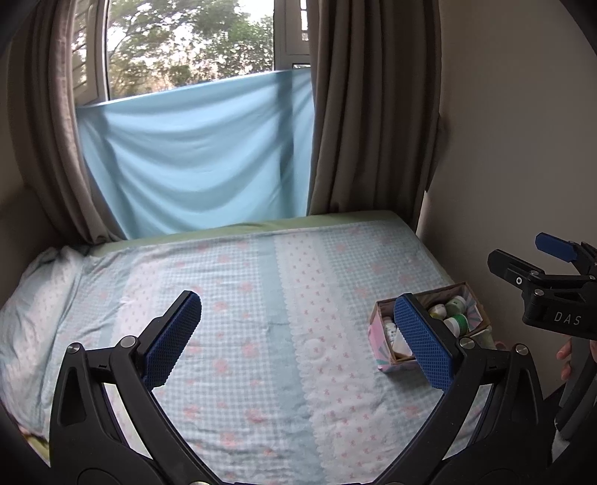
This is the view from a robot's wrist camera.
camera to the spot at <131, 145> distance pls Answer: 33 inches.
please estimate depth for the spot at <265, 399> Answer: Approximately 17 inches.
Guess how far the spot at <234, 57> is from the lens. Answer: Roughly 31 inches from the viewpoint.
